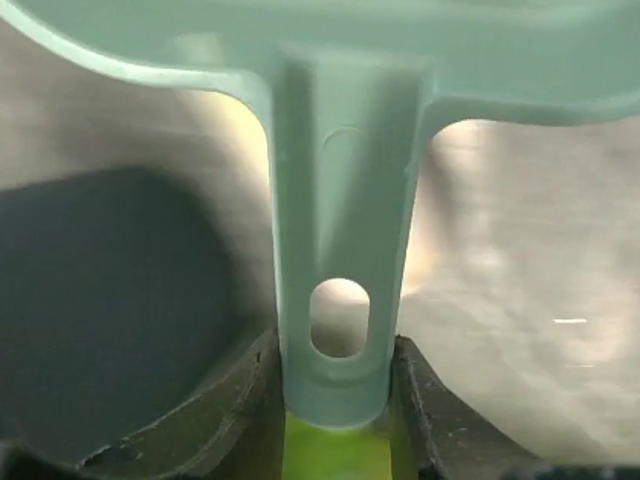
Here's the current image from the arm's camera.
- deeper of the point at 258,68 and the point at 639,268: The point at 639,268
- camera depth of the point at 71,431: 20.7 cm
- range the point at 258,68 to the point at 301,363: 6.4 cm
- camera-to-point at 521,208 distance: 32.2 cm
